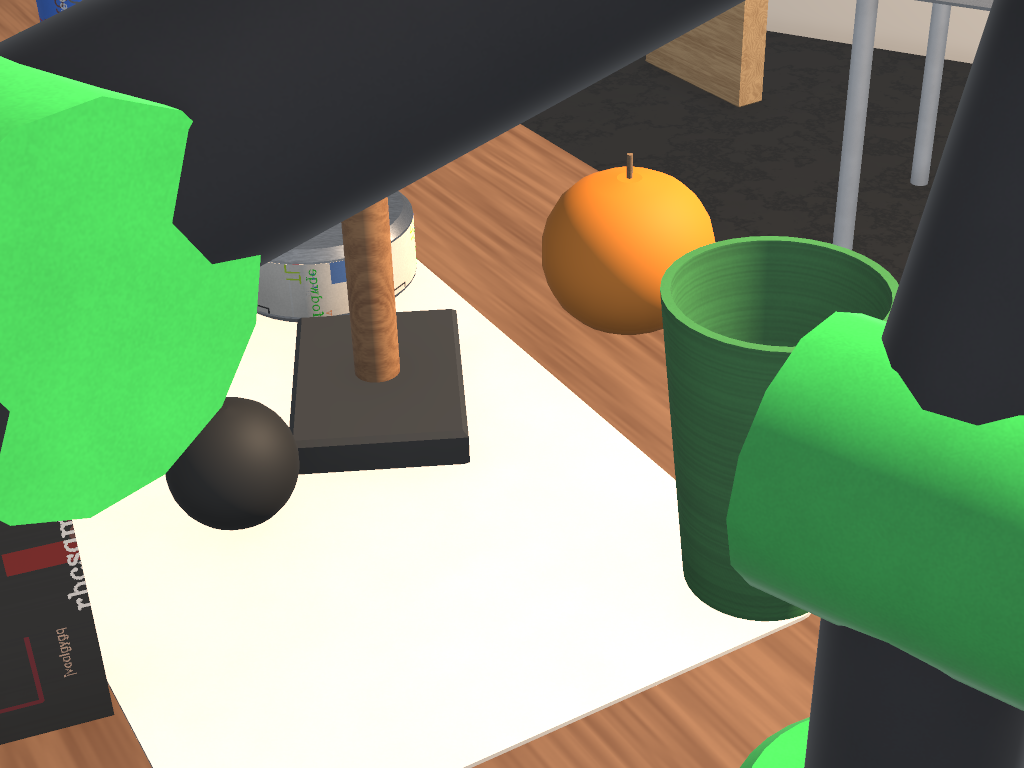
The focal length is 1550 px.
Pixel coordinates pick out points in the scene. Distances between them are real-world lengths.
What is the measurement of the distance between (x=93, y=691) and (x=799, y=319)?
9.60 inches

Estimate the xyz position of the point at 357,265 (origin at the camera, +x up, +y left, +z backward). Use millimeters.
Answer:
(43, 56, -563)

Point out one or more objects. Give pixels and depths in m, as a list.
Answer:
- ball (237, 467): 0.510 m

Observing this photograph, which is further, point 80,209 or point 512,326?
point 512,326

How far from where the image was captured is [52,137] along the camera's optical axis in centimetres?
21.1

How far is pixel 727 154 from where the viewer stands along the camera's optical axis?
8.609 feet

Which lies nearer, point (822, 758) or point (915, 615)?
point (915, 615)

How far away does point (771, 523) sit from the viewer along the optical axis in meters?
0.319

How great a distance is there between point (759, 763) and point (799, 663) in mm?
86

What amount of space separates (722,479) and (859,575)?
0.154m

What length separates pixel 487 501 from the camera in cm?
54.9

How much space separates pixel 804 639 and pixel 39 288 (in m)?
0.326

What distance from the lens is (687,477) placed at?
1.560ft

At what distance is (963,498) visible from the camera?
0.295m

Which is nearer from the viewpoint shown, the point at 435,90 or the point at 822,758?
the point at 435,90

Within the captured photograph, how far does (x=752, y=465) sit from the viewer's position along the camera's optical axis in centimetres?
31.8

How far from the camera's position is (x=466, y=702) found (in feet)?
1.522

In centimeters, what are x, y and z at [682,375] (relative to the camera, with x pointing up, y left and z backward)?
(0.2, -5.0, -45.3)
